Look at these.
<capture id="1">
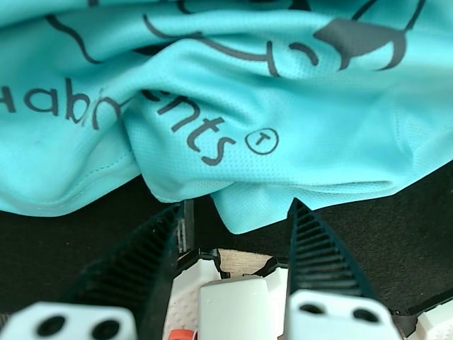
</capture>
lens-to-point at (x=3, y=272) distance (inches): 8
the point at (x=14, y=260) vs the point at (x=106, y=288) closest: point at (x=106, y=288)
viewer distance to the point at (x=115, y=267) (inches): 4
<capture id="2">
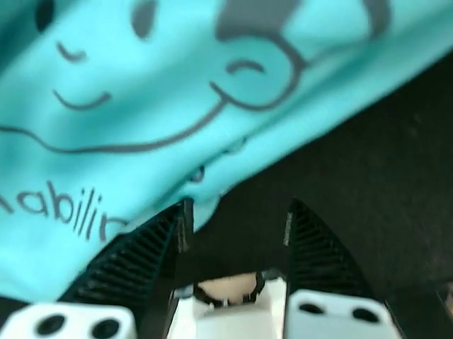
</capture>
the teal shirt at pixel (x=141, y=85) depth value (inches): 4
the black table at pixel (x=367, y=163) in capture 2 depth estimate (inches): 6
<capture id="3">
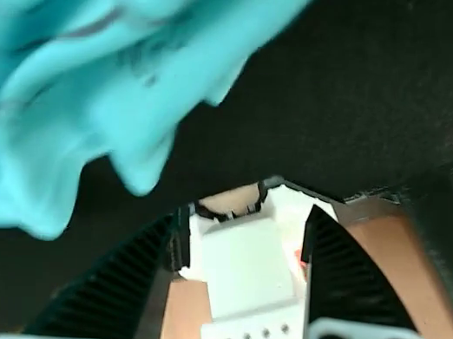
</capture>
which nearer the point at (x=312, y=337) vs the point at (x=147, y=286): point at (x=312, y=337)
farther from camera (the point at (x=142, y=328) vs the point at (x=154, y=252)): point at (x=154, y=252)
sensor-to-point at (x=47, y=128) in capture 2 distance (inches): 5
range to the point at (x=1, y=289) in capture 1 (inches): 9
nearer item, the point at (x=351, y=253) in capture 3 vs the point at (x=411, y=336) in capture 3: point at (x=411, y=336) in capture 3
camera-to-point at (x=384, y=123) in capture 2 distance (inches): 6
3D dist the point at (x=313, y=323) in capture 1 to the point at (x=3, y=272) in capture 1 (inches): 9
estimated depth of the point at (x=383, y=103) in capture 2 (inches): 5
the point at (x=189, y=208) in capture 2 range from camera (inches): 5
